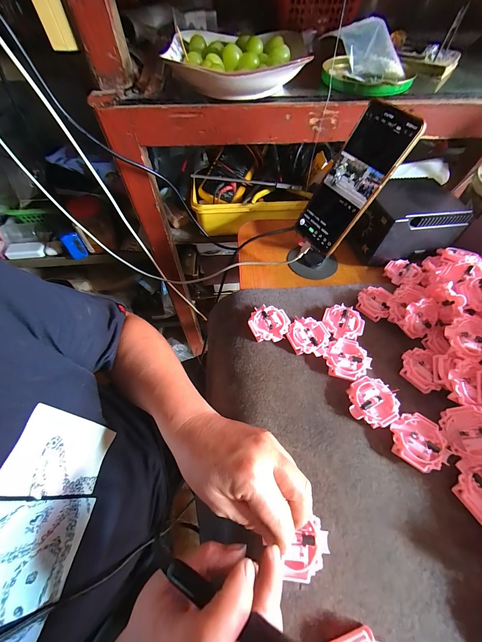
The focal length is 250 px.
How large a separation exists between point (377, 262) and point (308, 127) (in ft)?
0.763

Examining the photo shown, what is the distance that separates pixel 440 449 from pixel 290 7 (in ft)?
2.610

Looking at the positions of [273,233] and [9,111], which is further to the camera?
[9,111]

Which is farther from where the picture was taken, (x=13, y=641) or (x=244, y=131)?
(x=244, y=131)

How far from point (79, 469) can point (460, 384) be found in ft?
1.329

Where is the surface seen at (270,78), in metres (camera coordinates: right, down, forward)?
(0.035, -0.292, 0.301)

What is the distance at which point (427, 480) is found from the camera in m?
0.252

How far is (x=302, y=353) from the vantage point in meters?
0.320

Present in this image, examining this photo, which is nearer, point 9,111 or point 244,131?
point 244,131

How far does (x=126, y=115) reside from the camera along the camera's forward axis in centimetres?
34.4

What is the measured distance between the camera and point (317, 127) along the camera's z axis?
1.225 feet

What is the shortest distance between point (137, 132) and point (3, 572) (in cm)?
49.2

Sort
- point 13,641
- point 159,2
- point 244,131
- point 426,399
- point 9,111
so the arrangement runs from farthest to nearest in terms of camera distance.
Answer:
point 9,111, point 159,2, point 244,131, point 426,399, point 13,641

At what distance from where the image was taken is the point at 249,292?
0.379 meters

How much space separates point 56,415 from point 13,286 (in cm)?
11.8

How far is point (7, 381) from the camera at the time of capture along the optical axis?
0.186 metres

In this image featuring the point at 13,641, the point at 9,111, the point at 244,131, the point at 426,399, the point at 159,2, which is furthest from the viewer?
the point at 9,111

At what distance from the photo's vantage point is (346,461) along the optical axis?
26.0cm

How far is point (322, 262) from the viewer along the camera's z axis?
1.383 ft

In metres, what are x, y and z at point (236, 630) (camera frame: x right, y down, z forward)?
(-0.002, 0.170, 0.137)

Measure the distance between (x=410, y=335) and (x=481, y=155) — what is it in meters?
0.369

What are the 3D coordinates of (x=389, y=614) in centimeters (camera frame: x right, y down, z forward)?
(12.0, 23.9, 20.3)

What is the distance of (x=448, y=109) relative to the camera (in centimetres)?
36.4
